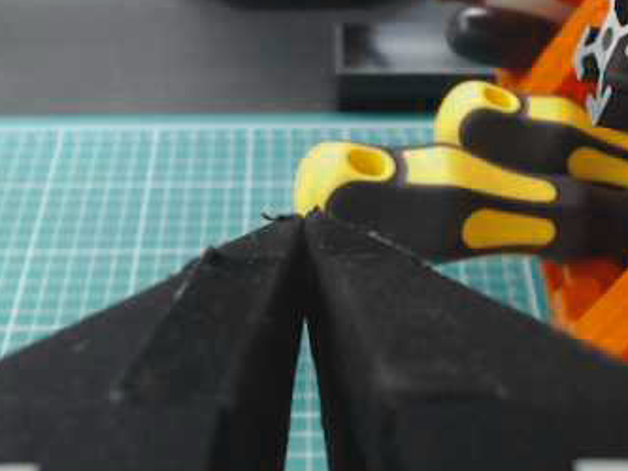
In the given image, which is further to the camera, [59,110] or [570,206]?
[59,110]

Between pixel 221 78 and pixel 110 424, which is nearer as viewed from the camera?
pixel 110 424

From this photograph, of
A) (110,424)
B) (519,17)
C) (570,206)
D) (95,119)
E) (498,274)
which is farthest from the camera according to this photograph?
(95,119)

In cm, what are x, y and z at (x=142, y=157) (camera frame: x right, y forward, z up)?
(-8.1, 57.9, 3.7)

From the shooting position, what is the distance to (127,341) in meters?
0.094

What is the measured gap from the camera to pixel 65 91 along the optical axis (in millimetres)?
621

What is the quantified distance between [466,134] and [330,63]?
0.338 metres

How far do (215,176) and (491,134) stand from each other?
273 millimetres

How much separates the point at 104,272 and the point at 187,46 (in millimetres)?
177

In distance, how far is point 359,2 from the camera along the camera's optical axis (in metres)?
0.682

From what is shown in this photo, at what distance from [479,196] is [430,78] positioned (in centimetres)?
30.5

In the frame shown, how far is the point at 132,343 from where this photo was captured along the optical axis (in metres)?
0.093

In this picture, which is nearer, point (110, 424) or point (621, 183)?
point (110, 424)

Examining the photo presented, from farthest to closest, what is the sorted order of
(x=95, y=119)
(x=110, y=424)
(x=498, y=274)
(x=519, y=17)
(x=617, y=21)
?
(x=95, y=119) → (x=498, y=274) → (x=519, y=17) → (x=617, y=21) → (x=110, y=424)

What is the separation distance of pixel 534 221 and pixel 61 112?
363mm

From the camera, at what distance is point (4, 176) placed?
0.569 metres

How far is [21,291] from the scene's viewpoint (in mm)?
512

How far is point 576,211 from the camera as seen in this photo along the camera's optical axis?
299mm

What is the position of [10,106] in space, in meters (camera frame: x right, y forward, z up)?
(-0.153, 0.612, 0.065)

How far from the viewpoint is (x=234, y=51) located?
0.647 m

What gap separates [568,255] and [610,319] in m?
0.030

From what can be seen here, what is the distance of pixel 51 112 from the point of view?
60.8cm

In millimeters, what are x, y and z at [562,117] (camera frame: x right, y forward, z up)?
(63, 314, 30)
